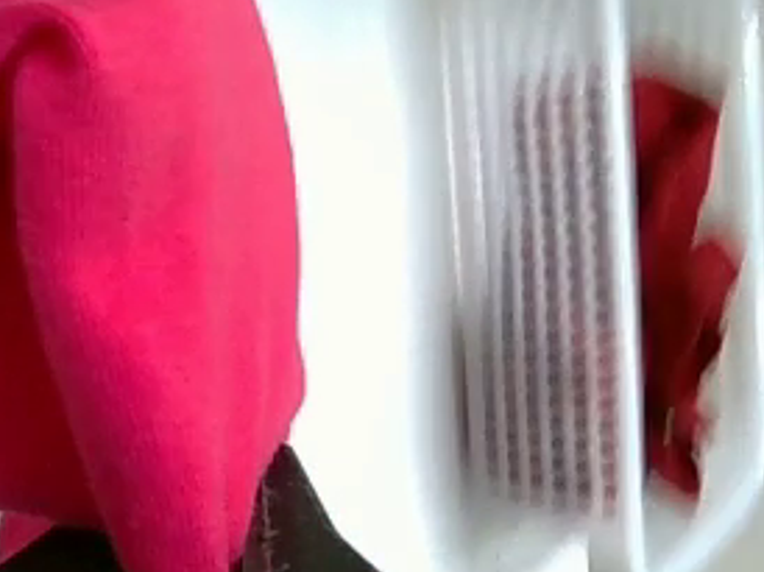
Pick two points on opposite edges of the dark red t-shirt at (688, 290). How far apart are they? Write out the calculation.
Actual span ≈ 23.7 cm
Opposite edges: (682, 91), (696, 499)
Span in the image = sqrt((696 - 682)^2 + (499 - 91)^2) = 408 px
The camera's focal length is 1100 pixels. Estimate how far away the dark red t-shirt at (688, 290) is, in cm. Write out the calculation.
Depth = focal length * actual span / span in the image = 1100 * 23.7 / 408 = 63.9 cm
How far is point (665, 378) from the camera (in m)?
0.596
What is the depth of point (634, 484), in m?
0.516
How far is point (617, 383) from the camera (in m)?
0.514
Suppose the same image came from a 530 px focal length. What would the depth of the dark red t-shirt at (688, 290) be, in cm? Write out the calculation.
Depth = focal length * actual span / span in the image = 530 * 23.7 / 408 = 30.8 cm
